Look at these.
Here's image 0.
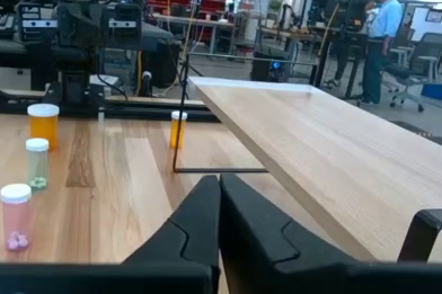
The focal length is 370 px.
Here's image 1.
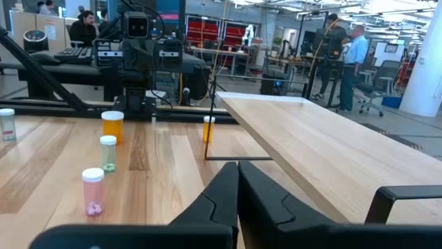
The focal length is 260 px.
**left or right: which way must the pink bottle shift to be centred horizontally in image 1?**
Right.

